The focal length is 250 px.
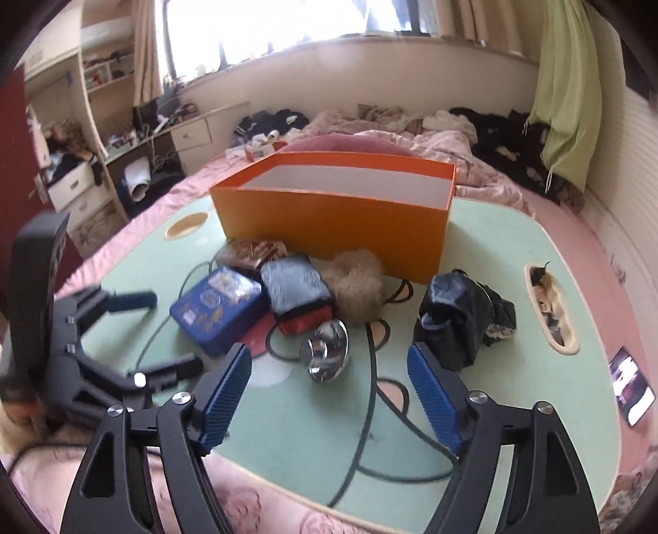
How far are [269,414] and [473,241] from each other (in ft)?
0.80

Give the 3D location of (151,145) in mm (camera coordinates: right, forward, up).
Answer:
(-1364, 1399, 1037)

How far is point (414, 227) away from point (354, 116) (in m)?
1.31

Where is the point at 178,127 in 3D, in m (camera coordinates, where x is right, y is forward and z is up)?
(-0.963, 1.199, 0.972)

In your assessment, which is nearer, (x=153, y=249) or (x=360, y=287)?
(x=360, y=287)

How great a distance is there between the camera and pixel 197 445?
5.5 centimetres

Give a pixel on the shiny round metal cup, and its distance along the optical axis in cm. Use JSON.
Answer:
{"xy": [326, 355], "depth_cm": 13.2}

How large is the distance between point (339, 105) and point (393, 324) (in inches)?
57.02

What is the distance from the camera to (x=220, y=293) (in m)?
0.18

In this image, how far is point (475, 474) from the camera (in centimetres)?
3.9

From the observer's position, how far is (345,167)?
289mm

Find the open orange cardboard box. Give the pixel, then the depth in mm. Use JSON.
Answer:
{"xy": [337, 214], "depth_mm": 190}

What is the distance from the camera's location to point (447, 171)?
0.24 meters

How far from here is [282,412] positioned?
12.9 centimetres

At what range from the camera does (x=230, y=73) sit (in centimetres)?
121.1

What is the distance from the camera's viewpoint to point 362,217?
18.1 cm

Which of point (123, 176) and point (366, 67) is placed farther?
point (123, 176)

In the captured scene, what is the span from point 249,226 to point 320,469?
0.730ft

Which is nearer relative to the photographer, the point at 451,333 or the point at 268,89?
the point at 451,333
